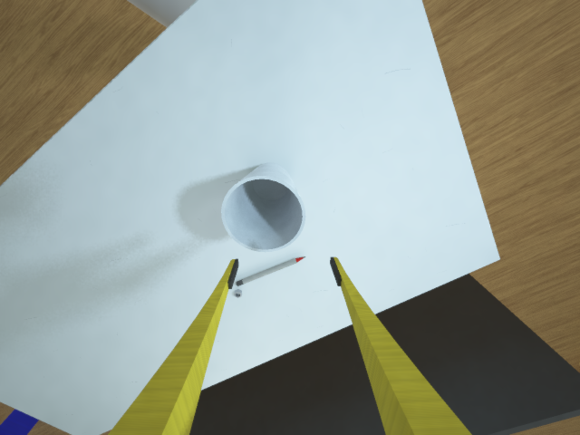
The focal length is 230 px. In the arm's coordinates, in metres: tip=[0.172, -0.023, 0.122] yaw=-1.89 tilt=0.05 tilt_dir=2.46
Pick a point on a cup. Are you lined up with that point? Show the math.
Cup: at (264, 209)
Spot straight below the gripper: (285, 182)
Offset right in the image ~ -0.028 m
Offset up in the image ~ -0.027 m
Image right, in the arm's axes = (cos(yaw), sin(yaw)) = (cos(-1.89), sin(-1.89)) = (-0.314, -0.949)
Image up, in the arm's axes = (-sin(yaw), cos(yaw)) = (0.949, -0.314)
Move = offset right * image right + offset up * image up = -0.028 * (-0.314, -0.949) + (-0.027) * (0.949, -0.314) = (-0.017, 0.035) m
New position = tip + move = (0.172, -0.023) + (-0.017, 0.035) = (0.155, 0.012) m
Length of the move = sqrt((-0.017)**2 + 0.035**2) = 0.039 m
Lined up (within 0.02 m)? 0.039 >= 0.02, so no
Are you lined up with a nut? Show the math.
Nut: at (237, 294)
Spot straight below the gripper: (285, 182)
Offset right in the image ~ -0.086 m
Offset up in the image ~ -0.202 m
Image right, in the arm's axes = (cos(yaw), sin(yaw)) = (cos(-1.89), sin(-1.89)) = (-0.314, -0.949)
Image up, in the arm's axes = (-sin(yaw), cos(yaw)) = (0.949, -0.314)
Move = offset right * image right + offset up * image up = -0.086 * (-0.314, -0.949) + (-0.202) * (0.949, -0.314) = (-0.165, 0.145) m
New position = tip + move = (0.172, -0.023) + (-0.165, 0.145) = (0.007, 0.122) m
Length of the move = sqrt((-0.165)**2 + 0.145**2) = 0.220 m
Lined up (within 0.02 m)? 0.220 >= 0.02, so no
